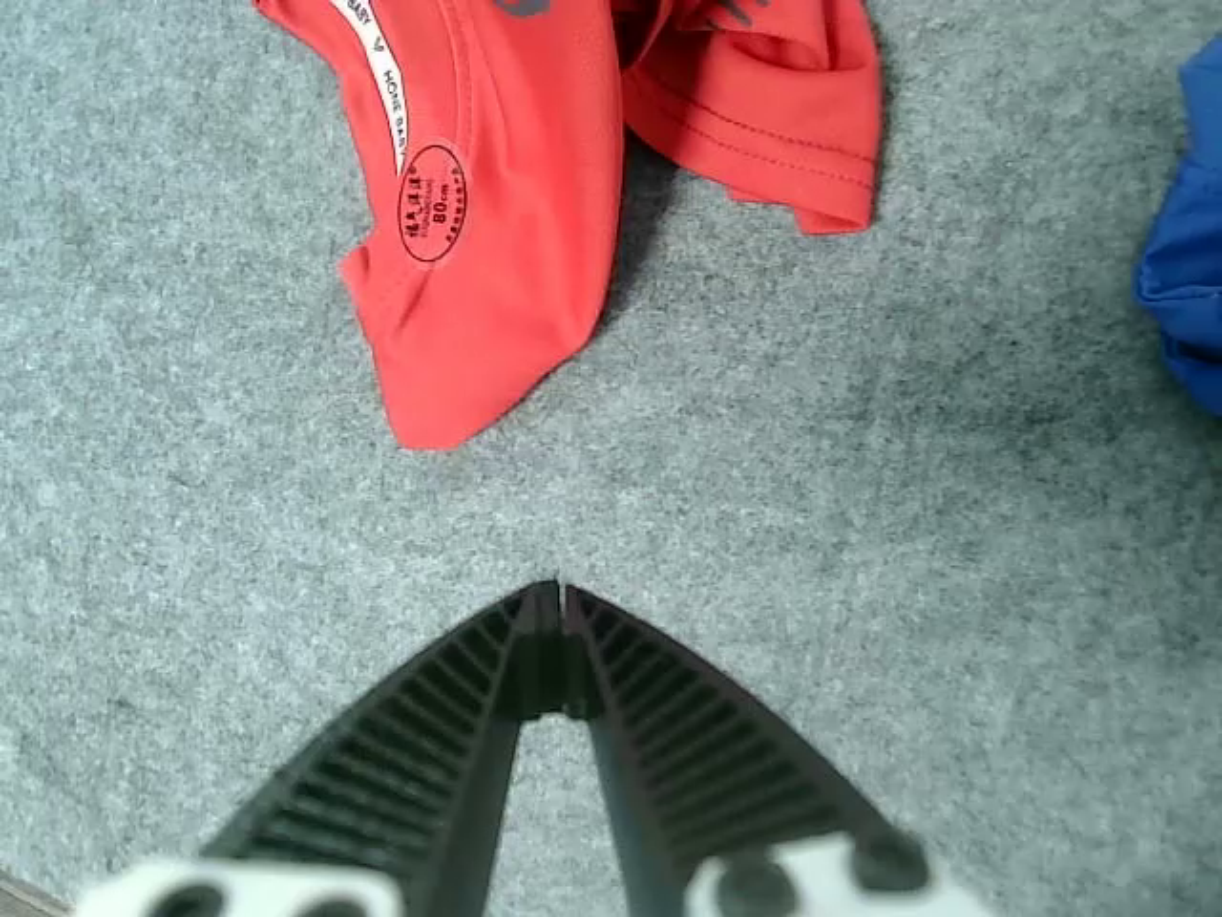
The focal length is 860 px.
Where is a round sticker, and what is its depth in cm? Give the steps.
Pixel: (430, 195)
Endpoints: (433, 146), (433, 260)
Size in pixels = 260 − 146 = 114 px
Actual size ≈ 3.3 cm
Distance from the camera = focal length × actual size / size in pixels = 860 × 3.3 / 114 = 24.9 cm
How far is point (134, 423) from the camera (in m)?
0.30
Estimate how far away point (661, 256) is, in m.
0.25
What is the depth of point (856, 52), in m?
0.22
